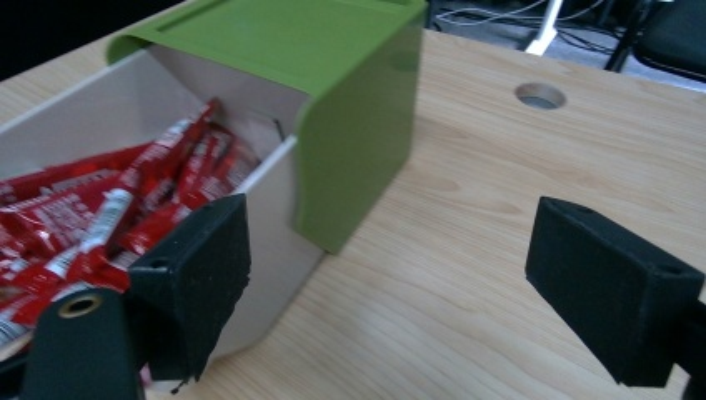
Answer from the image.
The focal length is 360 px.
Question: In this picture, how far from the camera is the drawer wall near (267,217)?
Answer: 16.2 cm

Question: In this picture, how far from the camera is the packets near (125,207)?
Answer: 16.1 cm

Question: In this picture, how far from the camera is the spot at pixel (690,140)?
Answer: 31.9 cm

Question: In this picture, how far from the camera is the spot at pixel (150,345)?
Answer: 6.5 cm

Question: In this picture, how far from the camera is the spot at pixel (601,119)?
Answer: 34.3 cm

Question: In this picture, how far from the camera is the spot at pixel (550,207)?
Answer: 8.6 cm

